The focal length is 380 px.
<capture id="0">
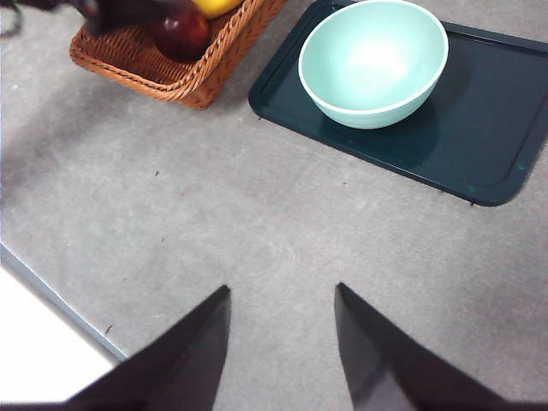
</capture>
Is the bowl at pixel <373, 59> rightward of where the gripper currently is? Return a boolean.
True
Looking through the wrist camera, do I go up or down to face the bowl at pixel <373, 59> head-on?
Up
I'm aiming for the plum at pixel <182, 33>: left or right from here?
Left
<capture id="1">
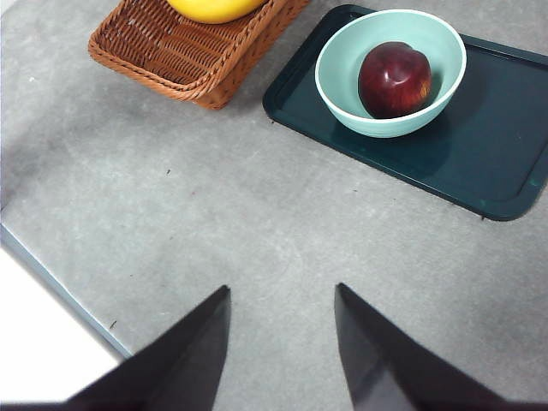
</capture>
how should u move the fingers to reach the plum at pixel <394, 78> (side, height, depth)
0.092 m right; 0.054 m up; 0.225 m forward
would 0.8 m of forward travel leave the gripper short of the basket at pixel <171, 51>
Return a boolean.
False
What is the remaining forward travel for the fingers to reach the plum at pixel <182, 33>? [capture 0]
Around 0.343 m
